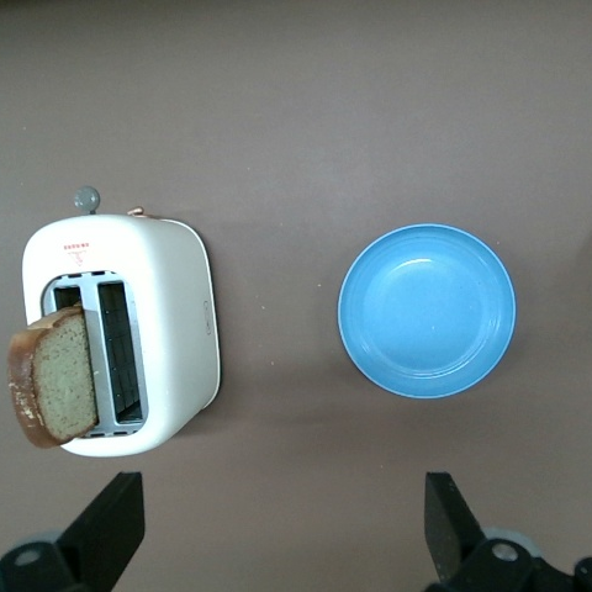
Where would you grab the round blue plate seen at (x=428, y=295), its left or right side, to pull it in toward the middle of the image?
left

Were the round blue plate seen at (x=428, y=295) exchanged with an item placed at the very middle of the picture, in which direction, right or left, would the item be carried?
right

